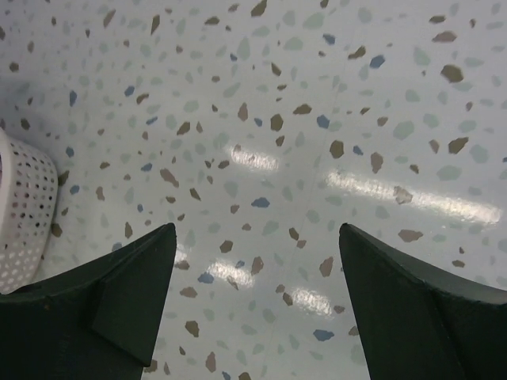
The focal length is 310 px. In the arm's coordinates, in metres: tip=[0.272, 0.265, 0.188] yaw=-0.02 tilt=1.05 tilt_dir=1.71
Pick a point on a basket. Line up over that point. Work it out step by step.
Basket: at (28, 186)
Spot straight below the gripper: (305, 237)
Error right in the image ≈ -0.303 m
Error up in the image ≈ 0.057 m
Image right, in the arm's axes = (cos(yaw), sin(yaw)) = (cos(-0.02), sin(-0.02)) = (1.000, -0.020)
Image up, in the arm's axes = (-sin(yaw), cos(yaw)) = (0.020, 1.000)
Move = error right * image right + error up * image up = -0.303 * (1.000, -0.020) + 0.057 * (0.020, 1.000) = (-0.302, 0.063) m
New position = tip + move = (0.272, 0.265) + (-0.302, 0.063) = (-0.030, 0.328) m
Distance to move = sqrt((-0.302)^2 + 0.063^2) = 0.309 m
Lined up to begin with (within 0.02 m)? 0.309 >= 0.02, so no
